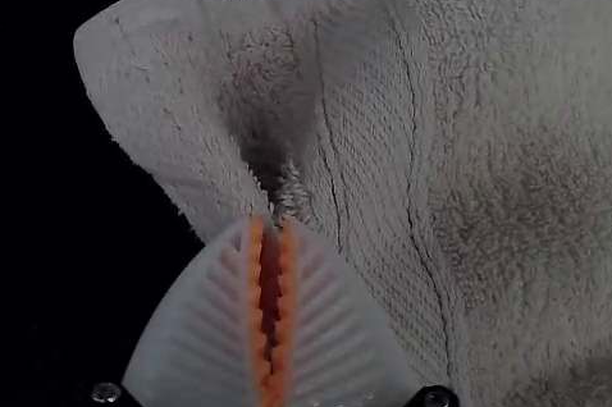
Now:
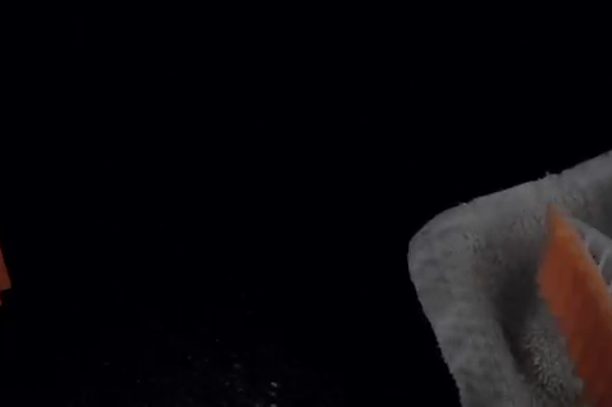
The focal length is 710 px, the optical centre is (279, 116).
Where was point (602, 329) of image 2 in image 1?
on the gripper
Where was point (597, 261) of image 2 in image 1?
on the gripper
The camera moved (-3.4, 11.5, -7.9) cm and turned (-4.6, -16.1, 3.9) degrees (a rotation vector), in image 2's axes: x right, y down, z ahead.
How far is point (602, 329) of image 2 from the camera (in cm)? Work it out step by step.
Match in image 1: it moves with the camera, so can't triangulate
Depth ≈ 9.3 cm
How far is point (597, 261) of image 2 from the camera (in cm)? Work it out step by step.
Match in image 1: it moves with the camera, so can't triangulate
Depth ≈ 10.4 cm
